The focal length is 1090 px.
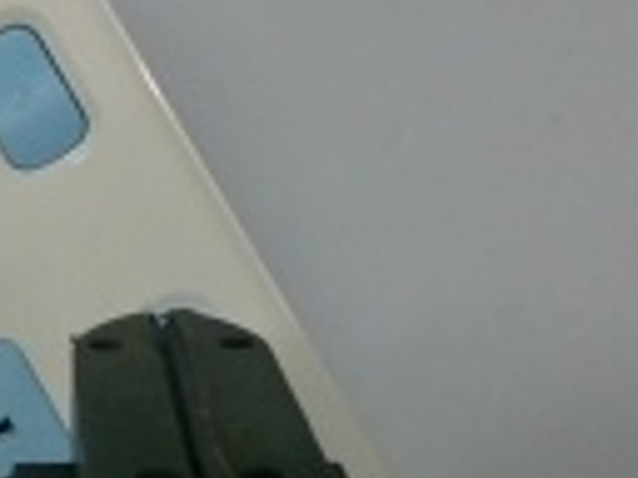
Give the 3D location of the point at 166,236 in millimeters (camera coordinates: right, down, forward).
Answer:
(-19, 0, 134)

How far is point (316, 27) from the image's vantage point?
0.560 ft

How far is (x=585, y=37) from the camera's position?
17.6 cm

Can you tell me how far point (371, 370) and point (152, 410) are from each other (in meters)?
0.08

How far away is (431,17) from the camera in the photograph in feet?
0.57

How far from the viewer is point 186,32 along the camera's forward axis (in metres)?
0.17

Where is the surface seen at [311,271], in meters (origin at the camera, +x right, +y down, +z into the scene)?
(-0.002, 0.005, 0.165)

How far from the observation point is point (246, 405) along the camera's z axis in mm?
91

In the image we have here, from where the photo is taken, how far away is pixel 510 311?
168 mm

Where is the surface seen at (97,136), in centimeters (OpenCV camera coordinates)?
(-2.8, -1.3, 13.5)

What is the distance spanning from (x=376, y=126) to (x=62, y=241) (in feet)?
0.19

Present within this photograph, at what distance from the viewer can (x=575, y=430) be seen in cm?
16.7

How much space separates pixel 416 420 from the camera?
16.4 centimetres

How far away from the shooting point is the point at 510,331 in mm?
168
